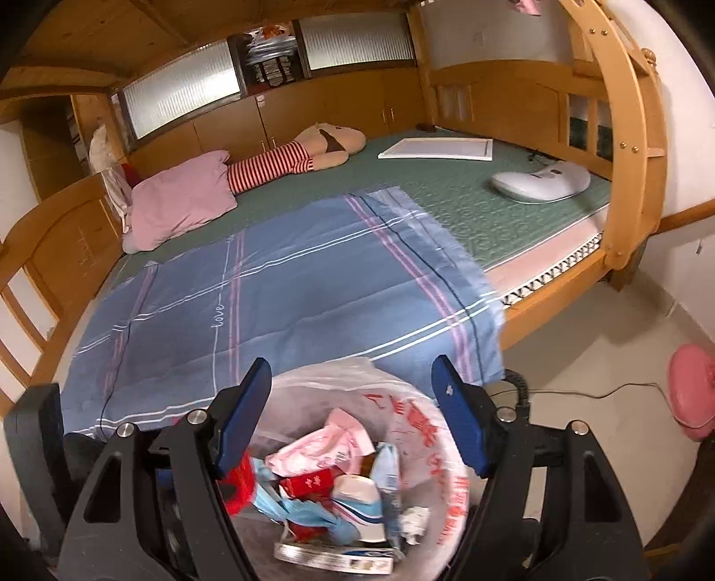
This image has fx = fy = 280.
Question: Report the depth value at the bed located at column 447, row 197.
Answer: Approximately 699 mm.

Question: Depth of the surface at column 476, row 91 from the viewer?
Answer: About 1064 mm from the camera.

Question: How much further from the lens than the trash bin located at column 447, row 505 is the surface at column 133, row 171?
Answer: Roughly 923 mm farther from the camera.

Question: Which has the larger distance to the camera, the surface at column 273, row 367 or the surface at column 275, row 205?
Answer: the surface at column 275, row 205

Question: What distance separates the bed located at column 447, row 197 from the surface at column 273, row 367?
Answer: roughly 613 mm

Question: What's the depth to the surface at column 490, row 458?
Answer: I'd say 63 mm.

